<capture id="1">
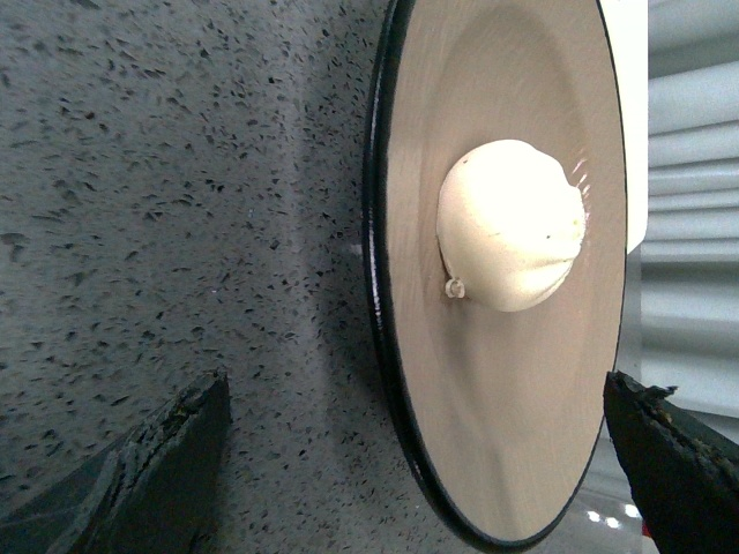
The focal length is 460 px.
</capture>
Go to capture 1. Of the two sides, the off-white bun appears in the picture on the right.
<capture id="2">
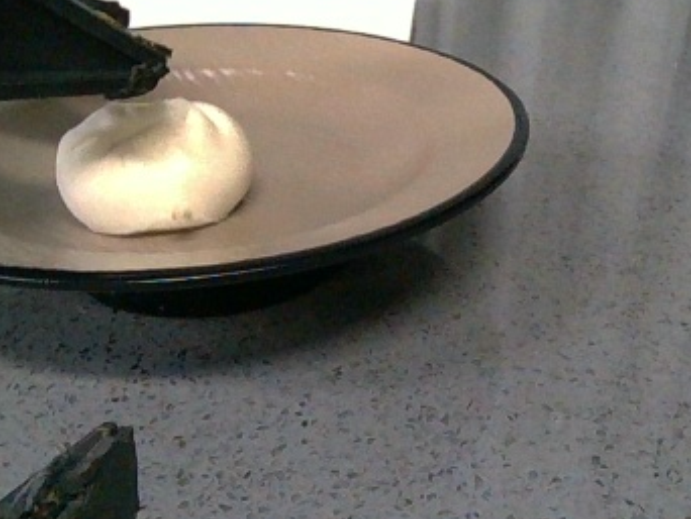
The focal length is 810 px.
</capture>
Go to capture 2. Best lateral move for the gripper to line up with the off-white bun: left.
